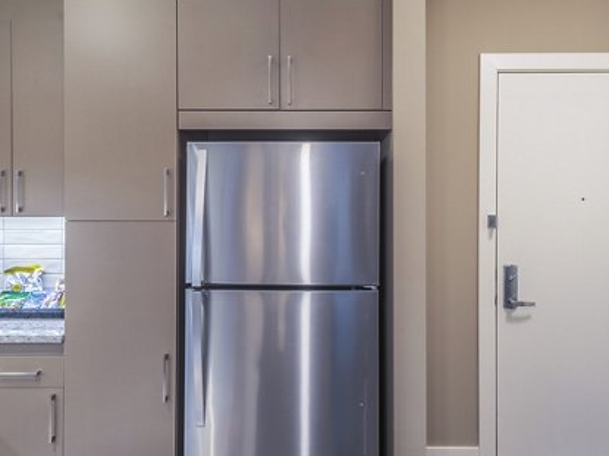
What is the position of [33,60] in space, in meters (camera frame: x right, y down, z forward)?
(-1.23, -0.76, 2.29)

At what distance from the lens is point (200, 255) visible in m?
1.99

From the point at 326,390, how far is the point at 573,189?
1.70 m

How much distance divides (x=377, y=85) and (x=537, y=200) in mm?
1193

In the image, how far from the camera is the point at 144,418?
6.77 ft

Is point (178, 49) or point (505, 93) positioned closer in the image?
point (178, 49)

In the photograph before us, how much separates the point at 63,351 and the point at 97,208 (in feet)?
1.93

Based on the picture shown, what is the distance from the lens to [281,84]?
6.82ft

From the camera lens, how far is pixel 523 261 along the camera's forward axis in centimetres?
271

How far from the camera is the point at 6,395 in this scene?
2044 mm

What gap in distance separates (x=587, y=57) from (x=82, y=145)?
2492mm

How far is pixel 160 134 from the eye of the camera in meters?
2.08

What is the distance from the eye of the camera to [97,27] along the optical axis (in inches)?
80.8

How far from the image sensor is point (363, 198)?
199 cm

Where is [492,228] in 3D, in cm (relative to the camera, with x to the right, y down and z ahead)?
(98, 0, 270)

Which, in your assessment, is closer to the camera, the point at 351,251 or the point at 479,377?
the point at 351,251

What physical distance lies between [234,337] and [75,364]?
2.18 ft

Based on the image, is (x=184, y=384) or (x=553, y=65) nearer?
(x=184, y=384)

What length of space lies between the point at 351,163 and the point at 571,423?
6.22 ft

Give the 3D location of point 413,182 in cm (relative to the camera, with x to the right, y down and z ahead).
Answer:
(43, -18, 205)

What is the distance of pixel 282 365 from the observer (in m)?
1.99
